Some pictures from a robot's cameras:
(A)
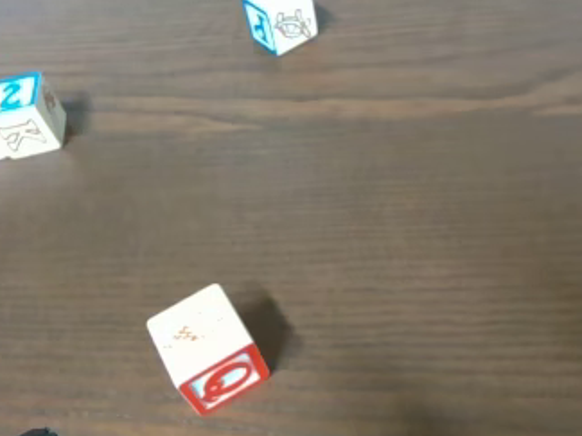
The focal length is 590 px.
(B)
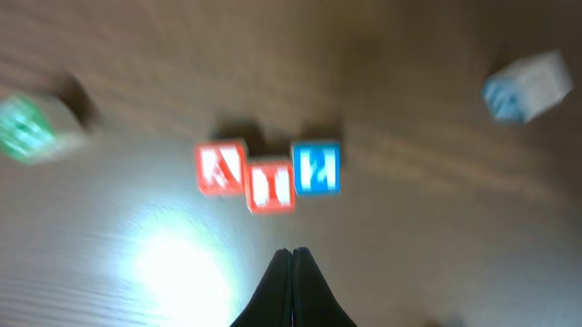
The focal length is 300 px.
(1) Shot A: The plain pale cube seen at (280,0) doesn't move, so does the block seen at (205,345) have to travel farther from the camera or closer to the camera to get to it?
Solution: Farther.
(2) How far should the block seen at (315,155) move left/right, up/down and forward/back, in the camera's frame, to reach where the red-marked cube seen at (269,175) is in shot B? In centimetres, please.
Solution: Left 2.9cm, down 1.3cm, forward 0.1cm.
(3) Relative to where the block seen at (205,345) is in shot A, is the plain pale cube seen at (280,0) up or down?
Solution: Up.
